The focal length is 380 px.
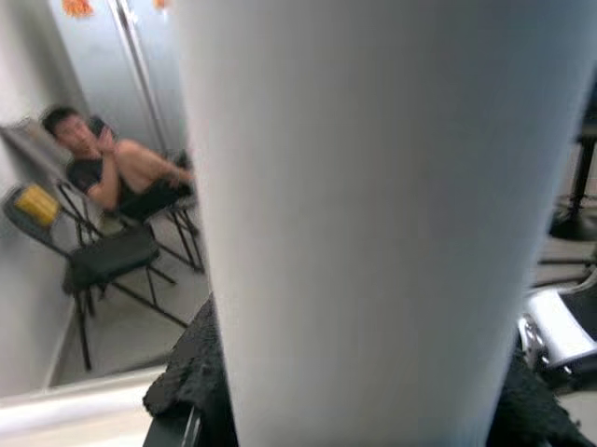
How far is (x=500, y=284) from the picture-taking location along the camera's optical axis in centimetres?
5.1

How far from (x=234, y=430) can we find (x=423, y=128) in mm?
60

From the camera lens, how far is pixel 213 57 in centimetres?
4.4

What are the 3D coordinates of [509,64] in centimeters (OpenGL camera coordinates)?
(2.2, 1.7, -3.9)

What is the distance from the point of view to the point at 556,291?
0.33m

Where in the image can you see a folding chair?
[103,257]

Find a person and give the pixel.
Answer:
(113, 169)

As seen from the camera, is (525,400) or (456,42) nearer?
(456,42)

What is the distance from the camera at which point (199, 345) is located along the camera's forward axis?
7.2cm

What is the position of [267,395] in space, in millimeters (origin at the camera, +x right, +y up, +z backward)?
(-5, -28, -61)

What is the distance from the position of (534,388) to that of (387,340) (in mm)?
36

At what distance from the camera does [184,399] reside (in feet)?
0.21

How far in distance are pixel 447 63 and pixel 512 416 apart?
59 mm

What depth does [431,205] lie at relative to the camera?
0.144 ft

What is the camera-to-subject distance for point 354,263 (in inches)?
1.87

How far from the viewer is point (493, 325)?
0.05 metres

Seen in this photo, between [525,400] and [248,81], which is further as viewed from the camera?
[525,400]

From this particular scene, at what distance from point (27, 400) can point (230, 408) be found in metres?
0.50
